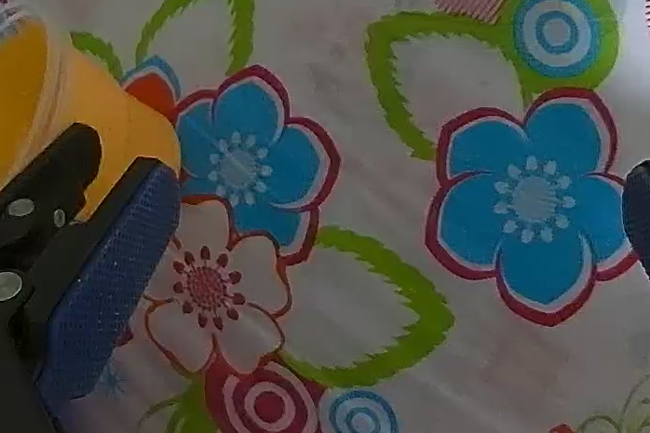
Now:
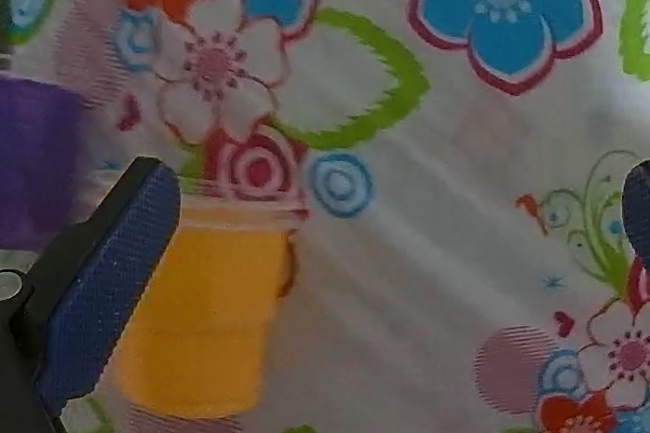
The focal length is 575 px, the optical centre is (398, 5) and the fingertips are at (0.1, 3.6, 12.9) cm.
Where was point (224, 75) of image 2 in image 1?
[220, 302]
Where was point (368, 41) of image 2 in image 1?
[380, 269]
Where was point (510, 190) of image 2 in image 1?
[544, 421]
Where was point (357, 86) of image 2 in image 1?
[372, 319]
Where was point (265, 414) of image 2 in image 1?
out of view
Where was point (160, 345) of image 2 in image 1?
out of view
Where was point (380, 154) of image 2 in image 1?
[404, 391]
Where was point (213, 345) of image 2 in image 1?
out of view
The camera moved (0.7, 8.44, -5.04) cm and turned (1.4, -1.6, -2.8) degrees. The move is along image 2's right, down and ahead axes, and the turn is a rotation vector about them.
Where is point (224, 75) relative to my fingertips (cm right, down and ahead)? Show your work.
In image 1: (220, 302)
Lens distortion: too large to triangulate
Depth by eye ~ 24.3 cm
Right of the camera ~ -7.6 cm
Down from the camera ~ 3.1 cm
From the fingertips = (right, down, depth) - fingertips = (-7.6, 3.1, 24.3) - (0.1, 3.6, 12.9) = (-7.7, -0.5, 11.4) cm
Is that point where the fingertips would close? no
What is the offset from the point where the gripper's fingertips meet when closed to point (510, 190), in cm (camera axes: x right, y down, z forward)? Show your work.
In image 1: (544, 421)
Lens distortion: too large to triangulate
Depth by eye ~ 20.6 cm
Right of the camera ~ 4.2 cm
Down from the camera ~ 7.0 cm
From the fingertips = (right, down, depth) - fingertips = (4.2, 7.0, 20.6) - (0.1, 3.6, 12.9) = (4.1, 3.4, 7.7) cm
Is that point where the fingertips would close? no
